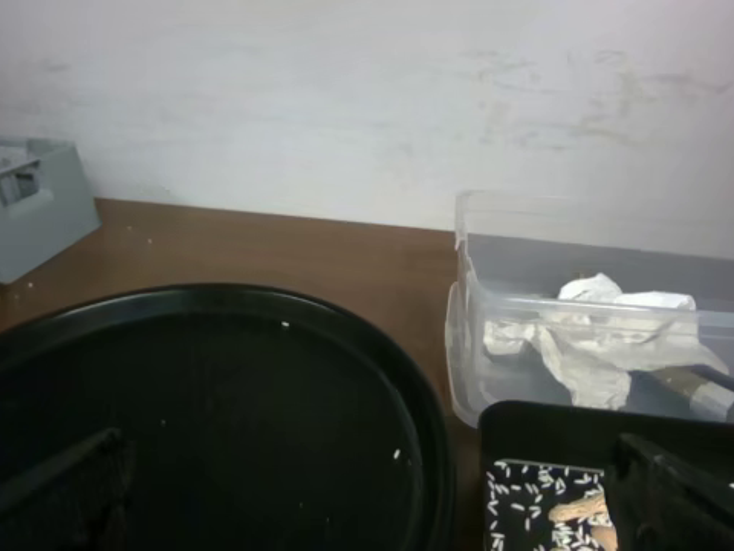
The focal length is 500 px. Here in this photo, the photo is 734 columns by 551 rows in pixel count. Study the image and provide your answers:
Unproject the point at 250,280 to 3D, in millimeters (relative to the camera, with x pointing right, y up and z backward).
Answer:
(-118, -5, -504)

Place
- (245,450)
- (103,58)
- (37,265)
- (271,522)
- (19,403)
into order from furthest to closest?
(103,58) > (37,265) > (19,403) > (245,450) > (271,522)

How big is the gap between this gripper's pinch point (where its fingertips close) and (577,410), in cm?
23.7

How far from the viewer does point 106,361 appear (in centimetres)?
38.2

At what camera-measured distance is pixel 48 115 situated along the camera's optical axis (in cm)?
65.7

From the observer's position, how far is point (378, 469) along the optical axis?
297 mm

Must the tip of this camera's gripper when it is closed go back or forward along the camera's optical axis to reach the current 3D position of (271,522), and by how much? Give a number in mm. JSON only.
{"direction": "forward", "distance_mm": 171}

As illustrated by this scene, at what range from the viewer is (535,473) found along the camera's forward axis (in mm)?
298

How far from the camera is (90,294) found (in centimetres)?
47.5

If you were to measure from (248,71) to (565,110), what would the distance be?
0.36m

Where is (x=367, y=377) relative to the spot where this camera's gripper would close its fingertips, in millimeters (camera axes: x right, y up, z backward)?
(1, -41, -275)

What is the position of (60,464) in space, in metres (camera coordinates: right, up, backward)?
(-0.047, -0.029, -0.076)

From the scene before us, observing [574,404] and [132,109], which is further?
[132,109]

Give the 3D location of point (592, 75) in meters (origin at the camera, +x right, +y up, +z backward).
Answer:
(0.234, 0.207, -0.510)

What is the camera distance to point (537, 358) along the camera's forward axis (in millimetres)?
360

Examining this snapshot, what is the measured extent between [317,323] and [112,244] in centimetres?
30.5

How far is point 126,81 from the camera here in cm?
61.4

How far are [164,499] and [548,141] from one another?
0.50 metres

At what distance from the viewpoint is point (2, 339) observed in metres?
0.38

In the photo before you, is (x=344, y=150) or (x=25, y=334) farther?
(x=344, y=150)

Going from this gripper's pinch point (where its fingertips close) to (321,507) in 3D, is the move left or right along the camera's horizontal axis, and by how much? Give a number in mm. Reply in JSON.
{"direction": "left", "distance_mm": 25}

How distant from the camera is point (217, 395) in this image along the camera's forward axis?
352 millimetres

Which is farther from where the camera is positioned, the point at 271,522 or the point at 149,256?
the point at 149,256

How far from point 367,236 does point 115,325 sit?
294 mm

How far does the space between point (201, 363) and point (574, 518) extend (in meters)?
0.27

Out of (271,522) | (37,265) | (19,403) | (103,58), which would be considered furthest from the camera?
(103,58)

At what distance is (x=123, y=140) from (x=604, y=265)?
0.62 metres
